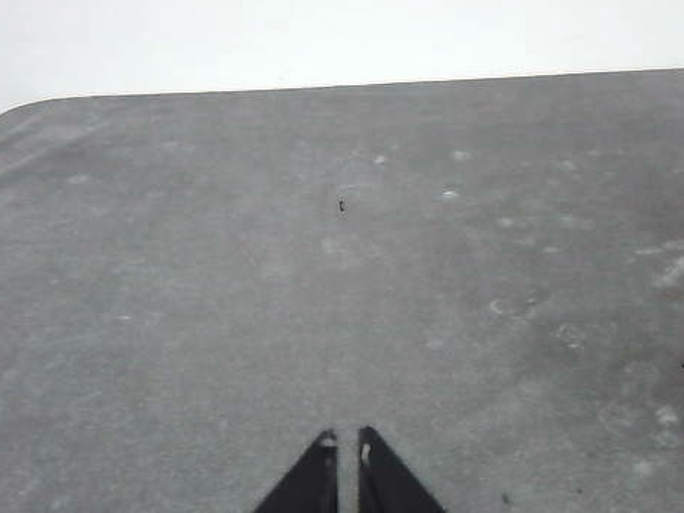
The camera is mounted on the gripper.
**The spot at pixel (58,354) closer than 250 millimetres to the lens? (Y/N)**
N

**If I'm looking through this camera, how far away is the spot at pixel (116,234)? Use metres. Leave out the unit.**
0.456

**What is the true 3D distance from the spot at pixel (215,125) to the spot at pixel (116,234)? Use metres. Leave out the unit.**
0.212

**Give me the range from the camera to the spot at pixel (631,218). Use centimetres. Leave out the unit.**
43.6

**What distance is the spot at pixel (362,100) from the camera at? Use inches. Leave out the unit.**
26.6

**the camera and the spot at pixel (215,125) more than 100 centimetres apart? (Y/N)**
N

